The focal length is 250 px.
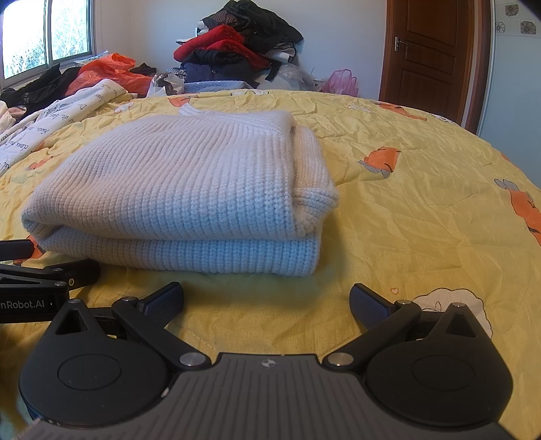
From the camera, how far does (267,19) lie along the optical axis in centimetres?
145.1

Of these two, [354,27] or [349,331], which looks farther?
[354,27]

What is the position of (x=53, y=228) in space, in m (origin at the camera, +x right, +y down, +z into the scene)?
(-0.164, 0.002, 0.142)

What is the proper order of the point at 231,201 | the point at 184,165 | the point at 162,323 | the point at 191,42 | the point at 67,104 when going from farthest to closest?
1. the point at 191,42
2. the point at 67,104
3. the point at 184,165
4. the point at 231,201
5. the point at 162,323

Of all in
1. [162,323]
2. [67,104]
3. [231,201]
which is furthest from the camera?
[67,104]

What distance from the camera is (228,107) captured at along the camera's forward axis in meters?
0.491

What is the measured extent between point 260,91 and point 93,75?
74.8cm

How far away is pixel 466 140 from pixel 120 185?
0.634m

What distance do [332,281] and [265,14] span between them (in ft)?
7.022

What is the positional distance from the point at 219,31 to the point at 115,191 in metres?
1.711

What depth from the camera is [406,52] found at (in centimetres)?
153.7

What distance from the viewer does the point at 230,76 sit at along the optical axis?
4.623 ft

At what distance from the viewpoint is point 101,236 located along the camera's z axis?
134mm

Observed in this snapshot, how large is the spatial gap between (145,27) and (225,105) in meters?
2.554

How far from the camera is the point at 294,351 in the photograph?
0.114 meters

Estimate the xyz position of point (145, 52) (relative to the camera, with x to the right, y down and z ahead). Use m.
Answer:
(-1.313, -1.866, 1.998)

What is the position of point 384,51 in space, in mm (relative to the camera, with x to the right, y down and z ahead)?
(1023, -1511, 1623)

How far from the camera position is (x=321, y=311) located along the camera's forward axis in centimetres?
13.3

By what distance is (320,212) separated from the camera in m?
0.138

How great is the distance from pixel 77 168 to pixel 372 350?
8.12 inches

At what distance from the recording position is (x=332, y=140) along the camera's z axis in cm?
33.5

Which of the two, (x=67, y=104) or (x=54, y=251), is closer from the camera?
(x=54, y=251)

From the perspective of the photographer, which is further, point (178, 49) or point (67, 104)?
point (178, 49)
